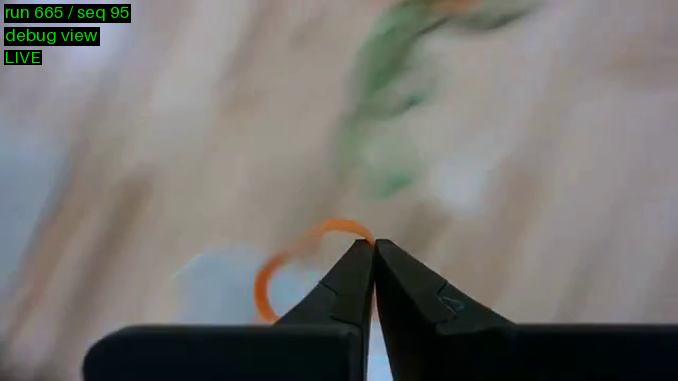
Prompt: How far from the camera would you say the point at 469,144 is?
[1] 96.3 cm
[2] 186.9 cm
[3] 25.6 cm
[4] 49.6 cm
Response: 3

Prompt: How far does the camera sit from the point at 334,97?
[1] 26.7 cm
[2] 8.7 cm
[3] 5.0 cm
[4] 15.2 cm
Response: 1

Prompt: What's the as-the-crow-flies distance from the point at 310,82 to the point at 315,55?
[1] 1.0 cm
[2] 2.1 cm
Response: 2

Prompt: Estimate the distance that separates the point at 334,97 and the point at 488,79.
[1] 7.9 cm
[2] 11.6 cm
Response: 2

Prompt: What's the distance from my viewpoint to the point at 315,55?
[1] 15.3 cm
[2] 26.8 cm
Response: 2

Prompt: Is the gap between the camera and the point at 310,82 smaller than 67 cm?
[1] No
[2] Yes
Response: 2

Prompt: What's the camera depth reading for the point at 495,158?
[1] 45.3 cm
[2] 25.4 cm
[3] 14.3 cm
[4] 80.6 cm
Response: 2

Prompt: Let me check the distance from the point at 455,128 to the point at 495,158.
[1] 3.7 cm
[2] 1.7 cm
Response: 1

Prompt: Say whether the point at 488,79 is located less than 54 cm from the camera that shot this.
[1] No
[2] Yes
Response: 2

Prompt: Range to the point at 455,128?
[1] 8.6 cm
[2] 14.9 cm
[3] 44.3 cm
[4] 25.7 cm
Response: 4

